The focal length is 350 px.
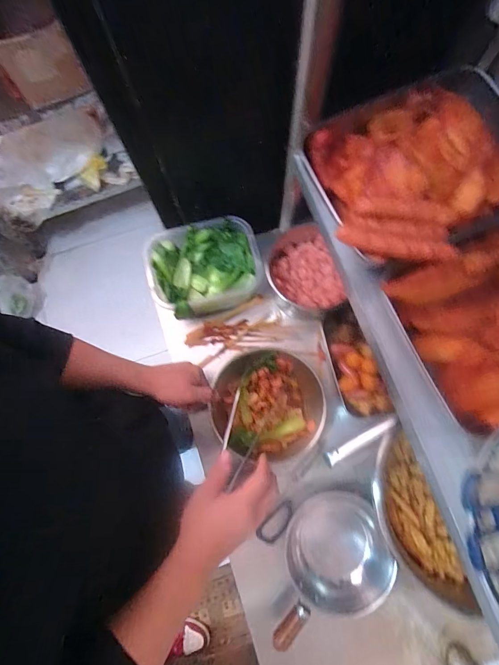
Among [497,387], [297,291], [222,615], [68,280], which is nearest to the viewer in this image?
[497,387]

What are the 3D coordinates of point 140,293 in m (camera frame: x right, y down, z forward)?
(-0.530, -0.190, 1.687)

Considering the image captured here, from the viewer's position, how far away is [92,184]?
1.361m

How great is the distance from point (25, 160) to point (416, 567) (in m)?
1.640

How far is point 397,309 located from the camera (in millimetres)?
370

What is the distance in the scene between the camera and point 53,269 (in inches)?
64.25

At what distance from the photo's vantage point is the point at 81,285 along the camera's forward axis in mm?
1655

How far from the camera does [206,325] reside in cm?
65.9

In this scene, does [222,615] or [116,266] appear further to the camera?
[116,266]

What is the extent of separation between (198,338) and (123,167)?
40.76 inches

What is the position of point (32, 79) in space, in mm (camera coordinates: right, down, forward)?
(-573, -669, 917)

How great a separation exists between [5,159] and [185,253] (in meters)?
1.104

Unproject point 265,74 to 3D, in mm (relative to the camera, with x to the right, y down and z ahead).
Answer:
(18, -292, 393)

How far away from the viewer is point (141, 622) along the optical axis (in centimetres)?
34.8

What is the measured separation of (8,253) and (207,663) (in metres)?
1.661

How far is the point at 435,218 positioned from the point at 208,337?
1.362 feet

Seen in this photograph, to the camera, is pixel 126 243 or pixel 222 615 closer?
pixel 222 615

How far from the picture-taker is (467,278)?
1.159 ft

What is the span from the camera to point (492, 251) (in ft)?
1.201

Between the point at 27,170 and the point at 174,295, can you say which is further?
the point at 27,170

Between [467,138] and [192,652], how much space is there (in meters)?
1.539

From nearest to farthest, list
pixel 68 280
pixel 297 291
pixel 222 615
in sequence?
pixel 297 291
pixel 222 615
pixel 68 280

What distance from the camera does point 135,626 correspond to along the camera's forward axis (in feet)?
1.133
